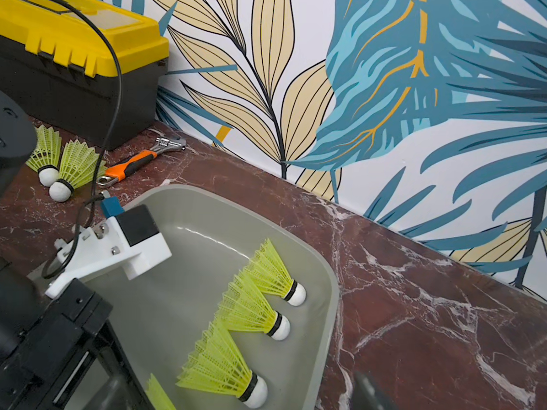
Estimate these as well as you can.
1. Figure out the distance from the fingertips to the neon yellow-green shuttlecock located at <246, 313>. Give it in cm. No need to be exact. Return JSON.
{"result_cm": 24}
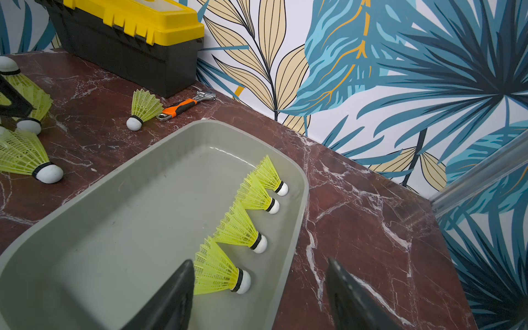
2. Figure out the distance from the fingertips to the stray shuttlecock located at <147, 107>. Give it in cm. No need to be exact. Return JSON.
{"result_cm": 42}
